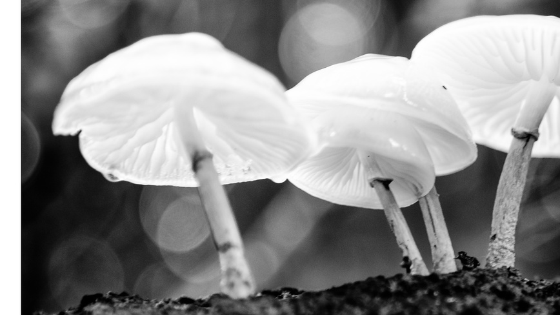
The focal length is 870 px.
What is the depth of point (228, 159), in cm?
17.6
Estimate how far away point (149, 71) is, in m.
0.137
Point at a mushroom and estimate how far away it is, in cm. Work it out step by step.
Pixel: (186, 128)
Edge pixels: (86, 69), (280, 180)
Span in pixels = √((280 - 86)² + (180 - 69)²) = 224 px
Real span ≈ 4.0 cm
Distance from the camera = focal length × real span / span in pixels = 870 × 4.0 / 224 = 15.5 cm
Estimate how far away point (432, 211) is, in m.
0.168
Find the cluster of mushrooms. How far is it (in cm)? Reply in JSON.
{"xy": [366, 123], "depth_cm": 16.0}
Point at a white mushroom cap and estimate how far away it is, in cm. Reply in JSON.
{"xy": [555, 69], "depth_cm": 18.0}
